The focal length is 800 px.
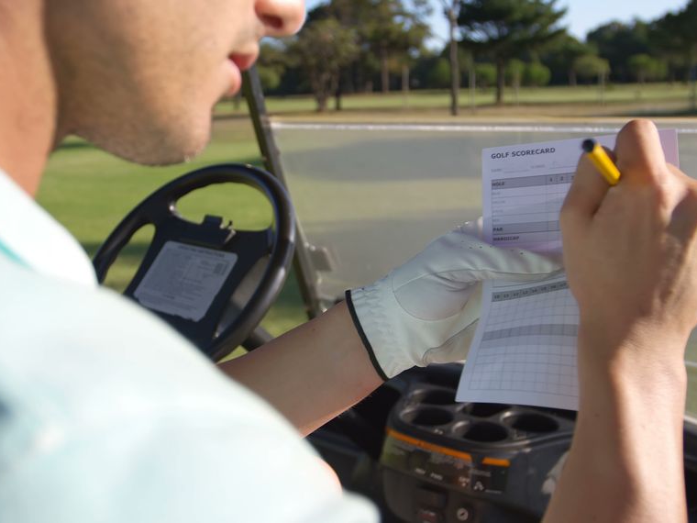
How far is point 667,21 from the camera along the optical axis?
46.5 m

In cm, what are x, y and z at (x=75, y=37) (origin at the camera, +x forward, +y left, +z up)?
(57, 20, 16)

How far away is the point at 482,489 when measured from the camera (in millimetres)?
1529

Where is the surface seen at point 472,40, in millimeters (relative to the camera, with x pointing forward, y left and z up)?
(42206, -6414, 11435)

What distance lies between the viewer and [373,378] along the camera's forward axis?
1.25 metres

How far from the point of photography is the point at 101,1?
22.0 inches

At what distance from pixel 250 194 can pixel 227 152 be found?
11.9 feet

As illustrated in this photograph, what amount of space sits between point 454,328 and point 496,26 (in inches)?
1689

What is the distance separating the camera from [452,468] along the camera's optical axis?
5.10ft

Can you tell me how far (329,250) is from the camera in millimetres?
2238

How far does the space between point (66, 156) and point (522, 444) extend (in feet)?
47.7

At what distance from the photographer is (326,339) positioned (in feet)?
4.10

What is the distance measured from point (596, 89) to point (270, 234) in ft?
171

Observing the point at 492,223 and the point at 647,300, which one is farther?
the point at 492,223

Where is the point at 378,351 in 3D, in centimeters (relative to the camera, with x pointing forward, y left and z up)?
(125, -5, -14)

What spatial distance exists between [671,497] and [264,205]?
4675 mm

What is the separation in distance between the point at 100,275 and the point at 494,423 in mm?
943

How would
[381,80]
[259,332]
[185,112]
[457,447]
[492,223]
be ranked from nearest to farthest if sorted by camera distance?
[185,112] < [492,223] < [457,447] < [259,332] < [381,80]

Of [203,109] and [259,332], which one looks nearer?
[203,109]

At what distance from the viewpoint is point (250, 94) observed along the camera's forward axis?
6.85ft

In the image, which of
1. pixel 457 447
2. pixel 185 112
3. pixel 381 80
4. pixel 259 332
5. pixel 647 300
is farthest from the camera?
pixel 381 80

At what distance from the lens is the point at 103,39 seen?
1.89 feet

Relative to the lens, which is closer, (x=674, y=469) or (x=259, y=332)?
(x=674, y=469)
